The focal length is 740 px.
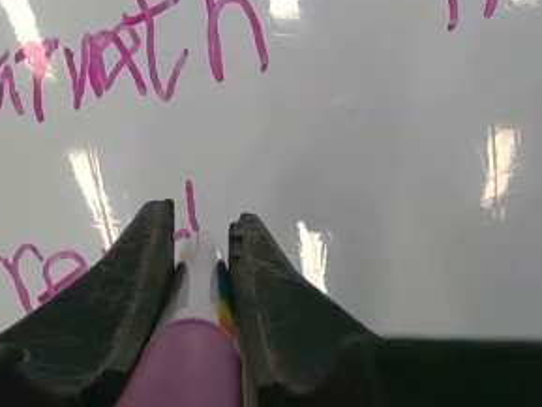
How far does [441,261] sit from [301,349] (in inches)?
5.90

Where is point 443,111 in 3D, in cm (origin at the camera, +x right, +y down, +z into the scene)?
(4.9, -2.7, 21.4)

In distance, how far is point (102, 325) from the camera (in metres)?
0.087

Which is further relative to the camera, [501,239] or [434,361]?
[501,239]

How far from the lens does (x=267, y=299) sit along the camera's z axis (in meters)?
0.098

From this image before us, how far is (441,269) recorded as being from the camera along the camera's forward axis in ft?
0.734

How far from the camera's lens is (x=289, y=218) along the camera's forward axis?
22.9 cm

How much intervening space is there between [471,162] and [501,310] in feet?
0.146

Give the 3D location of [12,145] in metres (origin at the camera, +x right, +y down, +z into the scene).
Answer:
(-0.087, -0.019, 0.241)

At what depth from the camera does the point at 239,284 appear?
0.105 metres

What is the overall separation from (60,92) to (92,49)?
0.018 meters

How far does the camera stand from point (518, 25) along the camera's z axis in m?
0.205

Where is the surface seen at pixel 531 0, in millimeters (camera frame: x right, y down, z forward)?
(71, -56, 203)

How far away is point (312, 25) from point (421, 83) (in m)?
0.036

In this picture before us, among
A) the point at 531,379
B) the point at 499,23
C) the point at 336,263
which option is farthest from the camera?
the point at 336,263

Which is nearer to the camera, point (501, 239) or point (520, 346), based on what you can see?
point (520, 346)

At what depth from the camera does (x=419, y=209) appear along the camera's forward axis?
221 mm

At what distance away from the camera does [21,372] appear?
4.1 centimetres

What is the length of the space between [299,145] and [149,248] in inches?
4.35

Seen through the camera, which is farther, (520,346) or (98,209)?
(98,209)

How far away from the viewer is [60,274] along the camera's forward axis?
0.815 feet

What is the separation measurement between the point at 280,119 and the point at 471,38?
0.059 meters

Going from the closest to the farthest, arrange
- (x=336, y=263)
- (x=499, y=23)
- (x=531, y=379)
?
(x=531, y=379)
(x=499, y=23)
(x=336, y=263)
